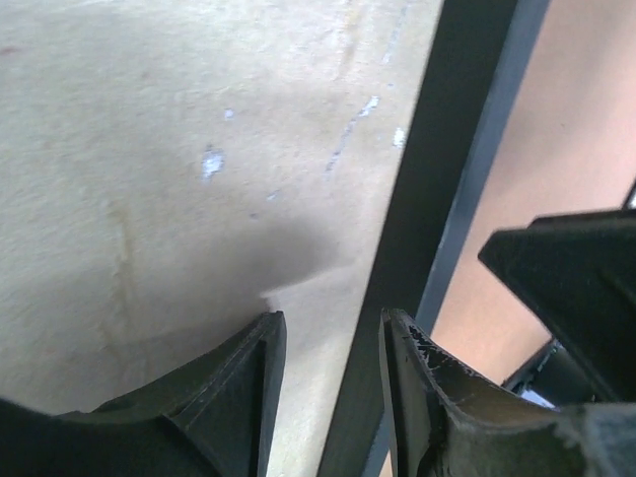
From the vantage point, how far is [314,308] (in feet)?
0.541

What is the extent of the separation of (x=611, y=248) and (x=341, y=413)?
5.98 inches

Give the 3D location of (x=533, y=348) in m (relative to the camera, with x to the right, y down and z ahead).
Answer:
(0.232, 0.118, 0.447)

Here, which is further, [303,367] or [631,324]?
[303,367]

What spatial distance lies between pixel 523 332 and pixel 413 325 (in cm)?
31.2

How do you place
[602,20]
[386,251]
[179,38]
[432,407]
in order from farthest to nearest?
[602,20], [386,251], [179,38], [432,407]

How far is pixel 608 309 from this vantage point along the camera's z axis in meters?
0.107

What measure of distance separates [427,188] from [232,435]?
10.4 cm

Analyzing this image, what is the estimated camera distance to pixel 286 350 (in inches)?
6.55

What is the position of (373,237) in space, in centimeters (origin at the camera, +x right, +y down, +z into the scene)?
(2.2, 0.0, 16.9)

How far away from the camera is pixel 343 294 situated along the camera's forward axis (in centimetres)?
17.4

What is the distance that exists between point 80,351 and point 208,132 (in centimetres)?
6.1

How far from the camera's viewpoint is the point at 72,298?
10.2cm

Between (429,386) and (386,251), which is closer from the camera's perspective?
(429,386)

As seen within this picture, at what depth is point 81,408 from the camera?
4.63 inches

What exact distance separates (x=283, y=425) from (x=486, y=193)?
0.139 meters

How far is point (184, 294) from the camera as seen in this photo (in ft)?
0.400

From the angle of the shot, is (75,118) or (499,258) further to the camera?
(499,258)

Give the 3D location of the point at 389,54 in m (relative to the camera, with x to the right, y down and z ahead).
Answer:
(0.021, -0.055, 0.130)

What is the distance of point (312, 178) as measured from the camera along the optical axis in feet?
0.436

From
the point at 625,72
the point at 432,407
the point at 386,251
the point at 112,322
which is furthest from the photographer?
the point at 625,72

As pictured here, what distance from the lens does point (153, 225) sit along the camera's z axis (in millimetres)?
107

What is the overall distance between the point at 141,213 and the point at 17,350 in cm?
3.9
